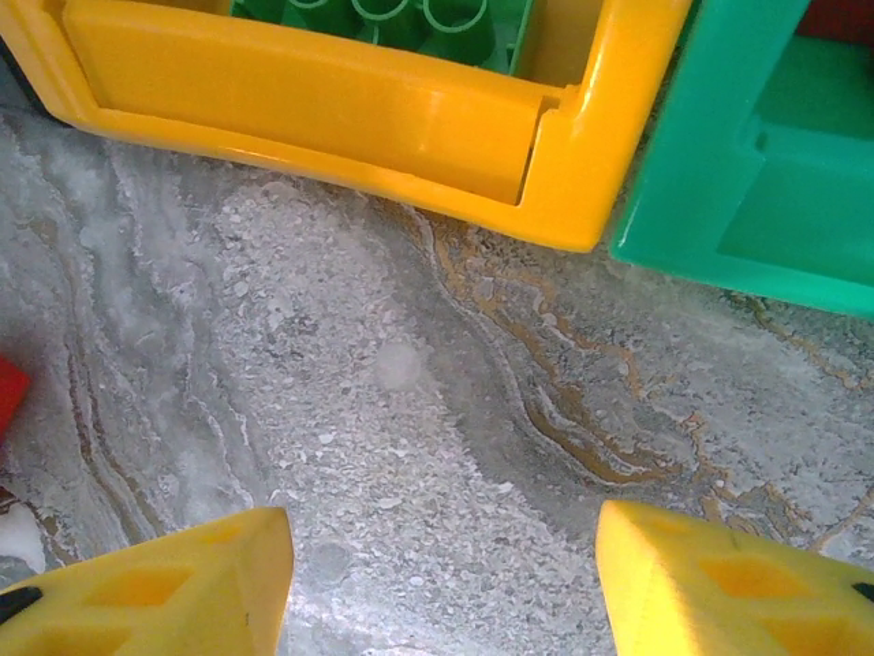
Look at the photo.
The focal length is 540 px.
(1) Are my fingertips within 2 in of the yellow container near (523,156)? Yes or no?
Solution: No.
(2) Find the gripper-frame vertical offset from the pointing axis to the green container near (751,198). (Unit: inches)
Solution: 2.2 in up.
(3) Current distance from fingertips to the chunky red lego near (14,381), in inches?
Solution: 5.5 in.
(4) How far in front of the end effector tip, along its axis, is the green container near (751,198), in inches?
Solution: 0.4 in.
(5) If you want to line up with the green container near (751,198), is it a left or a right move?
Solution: Right.
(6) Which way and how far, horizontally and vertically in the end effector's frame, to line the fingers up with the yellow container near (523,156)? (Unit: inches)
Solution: 0.5 in right and 2.4 in up.
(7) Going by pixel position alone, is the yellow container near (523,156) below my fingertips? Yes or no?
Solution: No.
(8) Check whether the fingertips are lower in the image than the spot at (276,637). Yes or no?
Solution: No.
